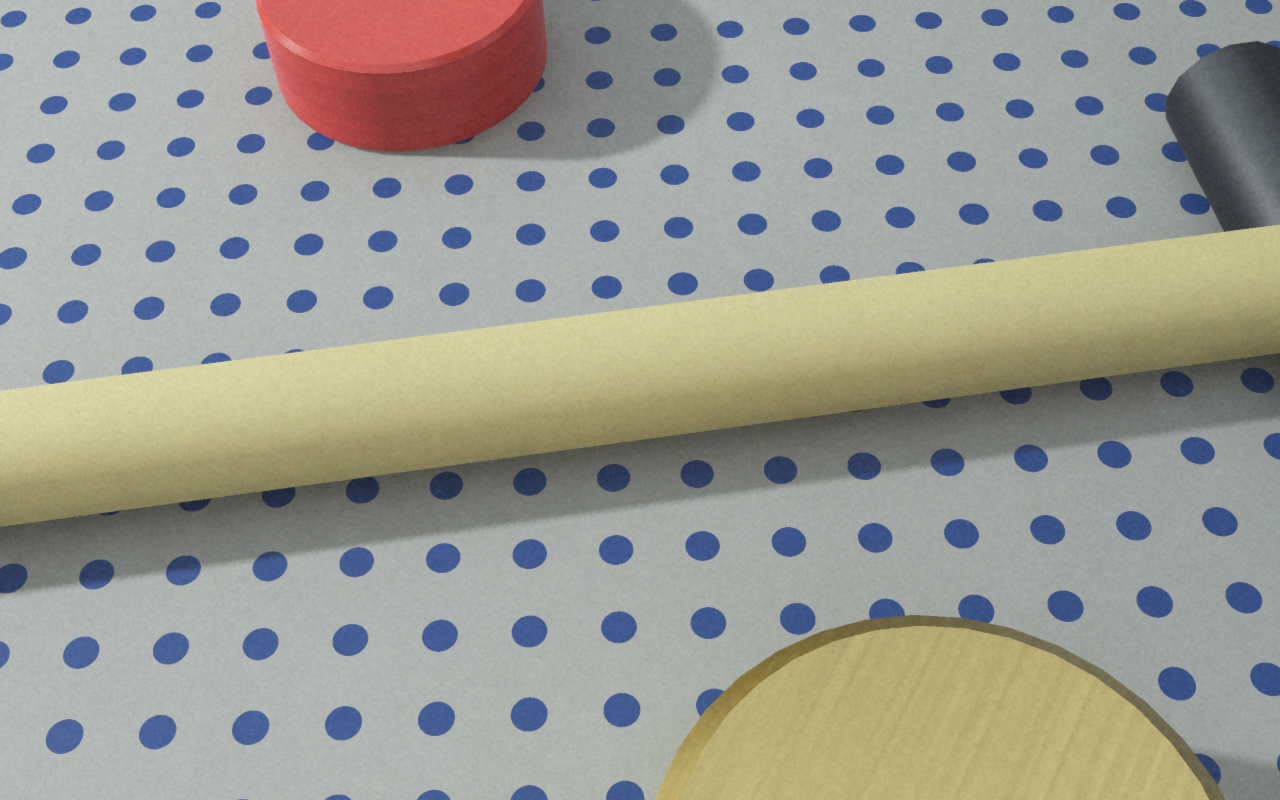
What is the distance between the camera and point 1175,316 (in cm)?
28.0

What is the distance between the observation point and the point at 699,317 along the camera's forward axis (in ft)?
0.91

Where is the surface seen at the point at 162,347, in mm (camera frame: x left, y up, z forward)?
(97, 11, 309)

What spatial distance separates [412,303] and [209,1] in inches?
4.50

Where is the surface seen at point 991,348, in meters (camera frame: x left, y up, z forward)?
(-0.064, 0.009, 0.278)

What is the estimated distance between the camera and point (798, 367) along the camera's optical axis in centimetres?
27.6

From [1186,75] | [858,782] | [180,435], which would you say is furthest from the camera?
[1186,75]

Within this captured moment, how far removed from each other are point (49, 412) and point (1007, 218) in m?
0.20

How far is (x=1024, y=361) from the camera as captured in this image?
0.920 ft

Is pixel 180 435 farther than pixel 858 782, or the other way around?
pixel 180 435

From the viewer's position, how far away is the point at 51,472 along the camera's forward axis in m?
0.27

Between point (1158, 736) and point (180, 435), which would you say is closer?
point (1158, 736)

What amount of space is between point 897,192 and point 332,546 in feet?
0.47

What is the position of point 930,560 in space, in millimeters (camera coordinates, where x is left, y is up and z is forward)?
(-53, -29, 275)

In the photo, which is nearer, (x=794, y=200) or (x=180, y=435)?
(x=180, y=435)

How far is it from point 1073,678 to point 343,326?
16.2 cm

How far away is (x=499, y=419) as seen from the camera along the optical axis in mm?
272

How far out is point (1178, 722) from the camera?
0.839 feet

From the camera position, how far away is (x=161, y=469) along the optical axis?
0.881ft

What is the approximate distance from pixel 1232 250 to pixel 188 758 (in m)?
0.21

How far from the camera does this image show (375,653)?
0.875ft

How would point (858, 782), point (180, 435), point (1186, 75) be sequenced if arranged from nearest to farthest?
point (858, 782) → point (180, 435) → point (1186, 75)

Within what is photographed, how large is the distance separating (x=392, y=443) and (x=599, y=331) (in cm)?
4.2
